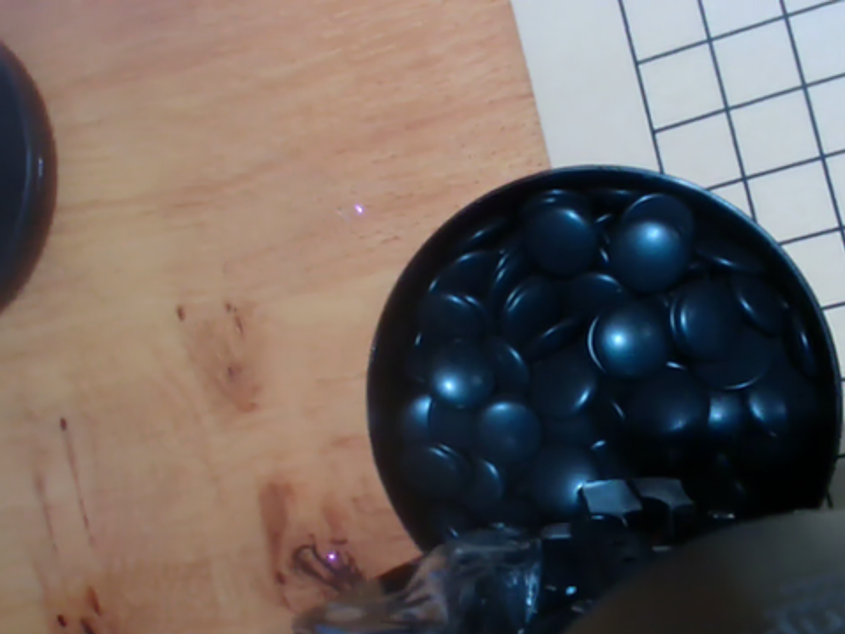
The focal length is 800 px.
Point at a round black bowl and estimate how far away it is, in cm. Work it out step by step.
Position in the image: (782, 460)
Opposite edges: (369, 370), (825, 327)
Size in pixels = sqrt((825 - 369)**2 + (370 - 327)**2) = 458 px
Physical size ~ 12.5 cm
Distance = focal length * physical size / size in pixels = 800 * 12.5 / 458 = 21.8 cm
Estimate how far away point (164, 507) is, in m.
0.300
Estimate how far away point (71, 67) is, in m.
0.307
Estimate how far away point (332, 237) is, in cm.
28.4
